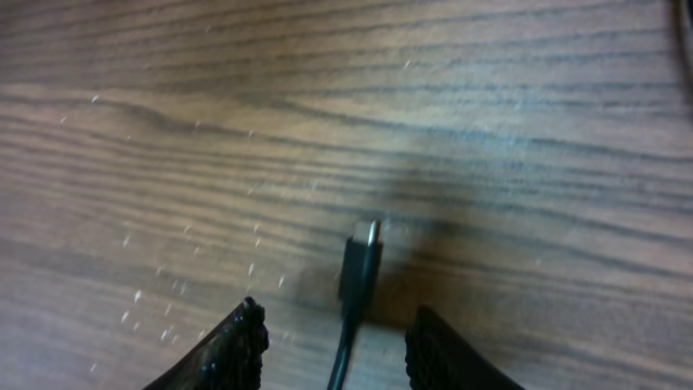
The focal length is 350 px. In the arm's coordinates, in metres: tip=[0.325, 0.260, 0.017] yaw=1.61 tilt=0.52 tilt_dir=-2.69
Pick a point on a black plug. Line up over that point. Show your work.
Black plug: at (360, 267)
Spot straight below the gripper: (361, 298)
Error right in the picture ≈ -0.001 m
Error up in the picture ≈ 0.011 m
Picture right, in the arm's axes = (cos(yaw), sin(yaw)) = (cos(1.61), sin(1.61)) = (-0.039, 0.999)
Picture up, in the arm's axes = (-sin(yaw), cos(yaw)) = (-0.999, -0.039)
Move = error right · picture right + error up · picture up = -0.001 · (-0.039, 0.999) + 0.011 · (-0.999, -0.039) = (-0.011, -0.001) m
Goal = tip + move = (0.325, 0.260) + (-0.011, -0.001) = (0.314, 0.259) m
Length of the move = √((-0.011)² + (-0.001)²) = 0.011 m
Lined up already (within 0.02 m)? 0.011 < 0.02, so yes
